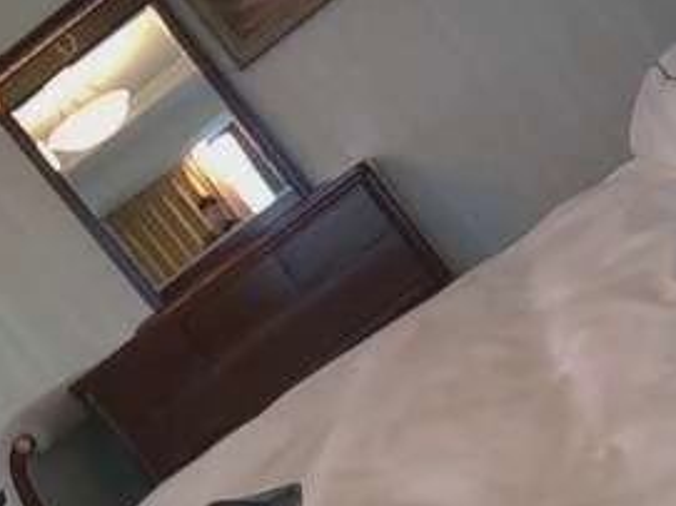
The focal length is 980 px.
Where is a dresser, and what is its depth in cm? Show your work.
Position in the image: (340, 262)
Edge pixels: (108, 425), (408, 219)
Apparent size = sqrt((408 - 108)^2 + (425 - 219)^2) = 364 px
Physical size: about 112.9 cm
Depth = focal length * physical size / apparent size = 980 * 112.9 / 364 = 304.0 cm
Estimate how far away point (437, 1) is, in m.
3.352
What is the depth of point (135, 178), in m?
3.343
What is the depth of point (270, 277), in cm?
299.6
